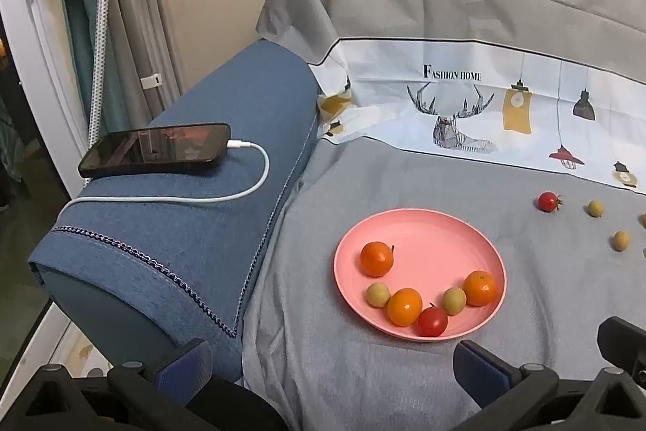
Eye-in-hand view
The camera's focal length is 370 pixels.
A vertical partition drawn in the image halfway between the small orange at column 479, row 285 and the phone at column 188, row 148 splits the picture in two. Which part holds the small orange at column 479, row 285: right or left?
right
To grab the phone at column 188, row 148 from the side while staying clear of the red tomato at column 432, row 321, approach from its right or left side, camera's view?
left
